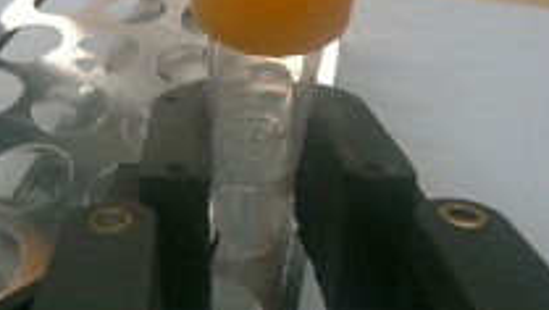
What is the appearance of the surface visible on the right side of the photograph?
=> The surface on the right side is plain and pale.
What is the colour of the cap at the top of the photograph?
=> The cap is orange.
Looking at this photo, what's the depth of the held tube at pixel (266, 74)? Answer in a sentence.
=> The depth of the held tube at pixel (266, 74) is 0.067 m.
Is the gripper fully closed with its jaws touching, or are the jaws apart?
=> The jaws are apart.
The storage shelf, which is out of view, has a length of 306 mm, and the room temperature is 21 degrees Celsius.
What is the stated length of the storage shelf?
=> The stated length of the storage shelf is 306 mm.
